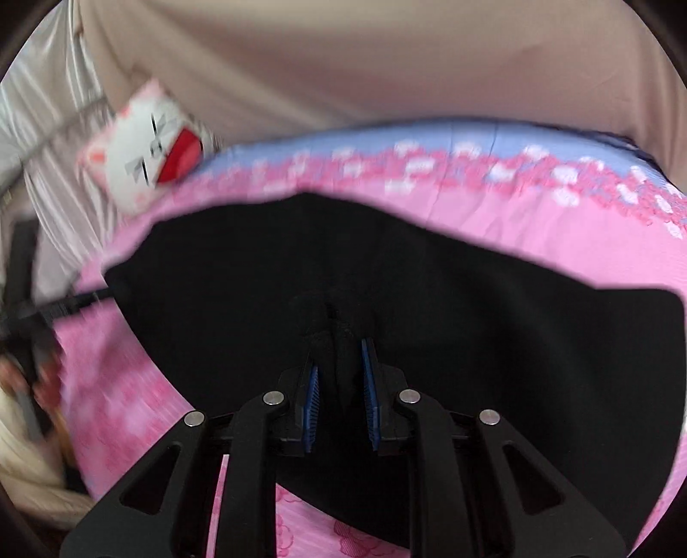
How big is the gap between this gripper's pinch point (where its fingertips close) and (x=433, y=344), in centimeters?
4.7

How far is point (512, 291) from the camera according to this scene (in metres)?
0.135

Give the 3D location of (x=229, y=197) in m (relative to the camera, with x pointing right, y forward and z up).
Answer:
(-0.182, 0.383, 0.133)

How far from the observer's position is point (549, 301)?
0.123 meters

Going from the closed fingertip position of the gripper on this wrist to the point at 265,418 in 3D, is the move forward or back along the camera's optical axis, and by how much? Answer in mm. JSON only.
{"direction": "back", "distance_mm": 64}

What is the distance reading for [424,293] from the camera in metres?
0.156

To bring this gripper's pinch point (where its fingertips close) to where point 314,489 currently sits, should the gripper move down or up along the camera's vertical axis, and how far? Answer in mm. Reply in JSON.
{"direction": "down", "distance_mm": 58}

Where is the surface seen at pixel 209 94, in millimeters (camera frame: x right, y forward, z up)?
(-308, 442, 429)

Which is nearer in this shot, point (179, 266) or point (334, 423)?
point (334, 423)

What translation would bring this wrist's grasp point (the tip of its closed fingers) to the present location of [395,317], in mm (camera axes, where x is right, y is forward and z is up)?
(29, 22, 15)

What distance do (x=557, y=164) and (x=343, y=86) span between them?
1.076ft

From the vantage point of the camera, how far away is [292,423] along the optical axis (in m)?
0.068

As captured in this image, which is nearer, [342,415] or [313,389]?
[313,389]

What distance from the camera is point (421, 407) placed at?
0.069 meters

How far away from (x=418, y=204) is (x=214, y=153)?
2.153ft

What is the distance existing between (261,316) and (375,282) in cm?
8.2

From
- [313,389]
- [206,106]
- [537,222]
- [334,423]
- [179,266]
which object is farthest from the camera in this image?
[206,106]

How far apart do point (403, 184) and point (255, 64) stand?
380 millimetres

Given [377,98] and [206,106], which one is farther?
[206,106]

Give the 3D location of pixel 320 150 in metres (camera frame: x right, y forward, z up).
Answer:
(-0.038, 0.404, 0.217)

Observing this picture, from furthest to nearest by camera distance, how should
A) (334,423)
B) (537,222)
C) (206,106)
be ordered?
(206,106), (537,222), (334,423)

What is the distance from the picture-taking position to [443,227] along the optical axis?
0.195 m

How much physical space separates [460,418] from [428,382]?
56 mm

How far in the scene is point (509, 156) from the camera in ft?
0.788

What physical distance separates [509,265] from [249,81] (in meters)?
0.540

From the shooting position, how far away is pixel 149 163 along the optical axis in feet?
1.663

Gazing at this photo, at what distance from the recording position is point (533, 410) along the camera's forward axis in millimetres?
93
